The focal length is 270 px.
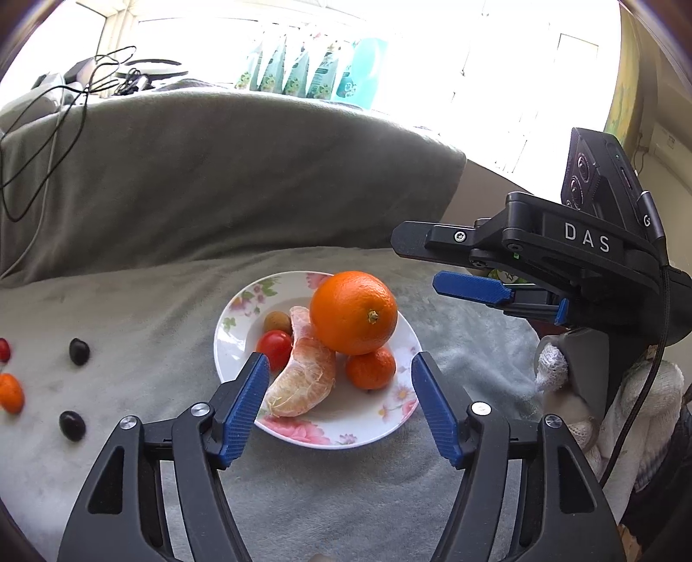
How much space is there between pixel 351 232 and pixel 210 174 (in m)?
0.23

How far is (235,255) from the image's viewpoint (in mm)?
325

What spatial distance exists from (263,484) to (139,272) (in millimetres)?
258

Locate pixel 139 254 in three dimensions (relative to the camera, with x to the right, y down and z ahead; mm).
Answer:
(-257, -42, 267)

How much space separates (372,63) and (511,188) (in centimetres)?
46.4

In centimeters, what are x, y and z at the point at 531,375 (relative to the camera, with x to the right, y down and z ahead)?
(25.5, 11.7, 27.3)

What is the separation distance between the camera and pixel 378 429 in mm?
170

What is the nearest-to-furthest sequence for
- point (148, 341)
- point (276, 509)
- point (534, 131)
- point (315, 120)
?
1. point (276, 509)
2. point (148, 341)
3. point (315, 120)
4. point (534, 131)

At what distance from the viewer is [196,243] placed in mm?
303

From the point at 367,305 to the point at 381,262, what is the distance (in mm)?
225

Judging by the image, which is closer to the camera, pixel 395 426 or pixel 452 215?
pixel 395 426

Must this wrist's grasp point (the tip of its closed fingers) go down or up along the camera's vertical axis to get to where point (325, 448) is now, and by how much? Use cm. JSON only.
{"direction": "down", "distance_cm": 6.7}

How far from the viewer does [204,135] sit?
22.5cm

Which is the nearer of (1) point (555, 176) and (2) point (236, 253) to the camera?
(2) point (236, 253)

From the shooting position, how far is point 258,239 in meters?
0.34

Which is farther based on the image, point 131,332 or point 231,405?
point 131,332

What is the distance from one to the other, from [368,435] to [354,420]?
0.02 m

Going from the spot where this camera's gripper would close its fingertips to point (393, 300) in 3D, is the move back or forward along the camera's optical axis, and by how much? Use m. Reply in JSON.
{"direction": "forward", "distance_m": 0.061}

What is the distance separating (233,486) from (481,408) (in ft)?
0.54

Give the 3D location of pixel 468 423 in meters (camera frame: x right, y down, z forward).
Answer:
(0.040, 0.042, 0.068)

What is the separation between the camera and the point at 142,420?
14.1 centimetres

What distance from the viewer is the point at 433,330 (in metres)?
0.31

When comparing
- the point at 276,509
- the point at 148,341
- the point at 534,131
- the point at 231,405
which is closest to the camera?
the point at 231,405

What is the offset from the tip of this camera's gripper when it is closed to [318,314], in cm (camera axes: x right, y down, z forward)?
(-1.6, -1.6, 5.9)

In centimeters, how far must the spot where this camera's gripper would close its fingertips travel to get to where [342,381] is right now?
10.0

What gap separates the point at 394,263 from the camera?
39.6cm

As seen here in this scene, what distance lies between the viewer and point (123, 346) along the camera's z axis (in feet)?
0.58
